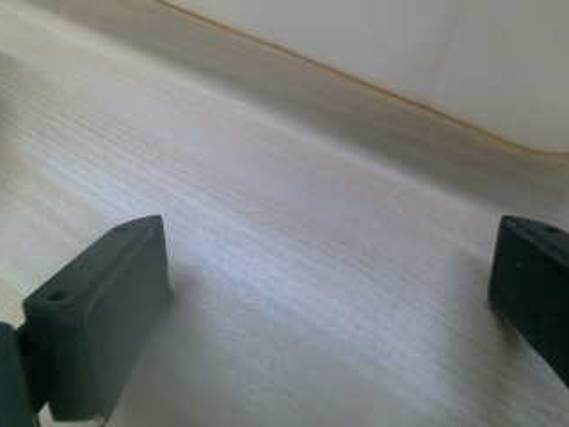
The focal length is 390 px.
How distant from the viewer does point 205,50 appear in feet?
0.472

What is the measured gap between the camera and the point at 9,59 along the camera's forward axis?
145 millimetres

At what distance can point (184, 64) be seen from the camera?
0.140 meters

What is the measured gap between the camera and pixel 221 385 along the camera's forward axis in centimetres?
9.0

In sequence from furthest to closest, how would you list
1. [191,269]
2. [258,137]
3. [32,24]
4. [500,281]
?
[32,24]
[258,137]
[191,269]
[500,281]

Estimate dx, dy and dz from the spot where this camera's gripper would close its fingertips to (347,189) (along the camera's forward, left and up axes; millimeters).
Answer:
(2, -7, 14)

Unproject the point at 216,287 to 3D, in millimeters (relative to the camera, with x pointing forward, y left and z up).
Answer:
(101, 18, -19)

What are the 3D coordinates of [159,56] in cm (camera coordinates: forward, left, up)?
(14.3, 4.6, 5.8)

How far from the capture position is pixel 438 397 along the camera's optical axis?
0.286 feet

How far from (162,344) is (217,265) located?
23mm

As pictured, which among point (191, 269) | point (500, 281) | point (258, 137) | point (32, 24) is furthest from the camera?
point (32, 24)

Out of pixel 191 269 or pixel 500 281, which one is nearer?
pixel 500 281

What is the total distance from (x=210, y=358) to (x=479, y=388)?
0.208ft

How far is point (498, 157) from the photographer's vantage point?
11.8 centimetres

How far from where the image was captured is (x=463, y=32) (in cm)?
9.5

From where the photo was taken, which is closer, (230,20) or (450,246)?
(450,246)

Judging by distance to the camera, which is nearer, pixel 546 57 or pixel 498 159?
pixel 546 57

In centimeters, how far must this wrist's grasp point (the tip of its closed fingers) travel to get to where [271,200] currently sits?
1.9

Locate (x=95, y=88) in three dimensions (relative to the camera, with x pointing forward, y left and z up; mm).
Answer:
(136, 66, 44)

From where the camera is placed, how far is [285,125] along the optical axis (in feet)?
0.413

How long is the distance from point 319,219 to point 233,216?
24 mm

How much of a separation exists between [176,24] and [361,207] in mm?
105

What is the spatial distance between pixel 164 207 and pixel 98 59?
0.071 meters

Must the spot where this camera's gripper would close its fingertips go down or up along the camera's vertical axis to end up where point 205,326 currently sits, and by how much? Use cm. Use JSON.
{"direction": "down", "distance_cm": 2.2}

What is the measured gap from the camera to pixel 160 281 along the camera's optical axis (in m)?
0.089

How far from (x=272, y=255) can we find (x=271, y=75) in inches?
2.68

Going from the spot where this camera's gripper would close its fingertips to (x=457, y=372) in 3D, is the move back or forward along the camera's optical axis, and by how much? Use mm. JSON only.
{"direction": "back", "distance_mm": 22}
